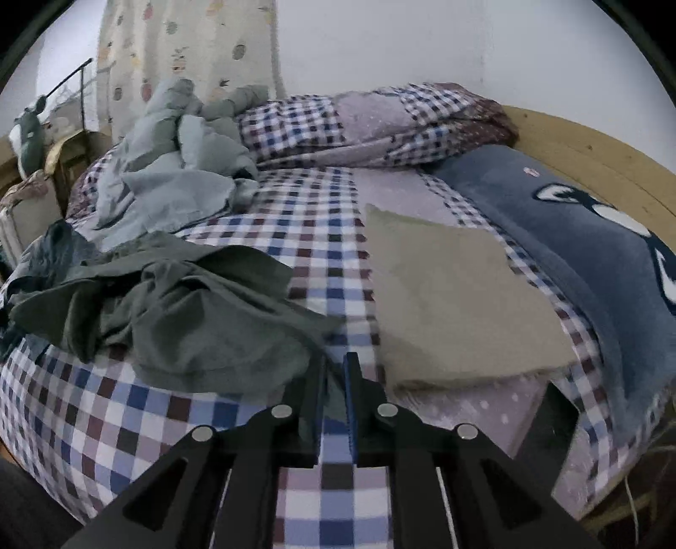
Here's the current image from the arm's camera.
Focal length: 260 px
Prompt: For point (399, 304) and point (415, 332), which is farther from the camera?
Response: point (399, 304)

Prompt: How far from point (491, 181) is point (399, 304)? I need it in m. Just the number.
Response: 0.589

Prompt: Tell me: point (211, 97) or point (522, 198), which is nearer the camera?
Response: point (522, 198)

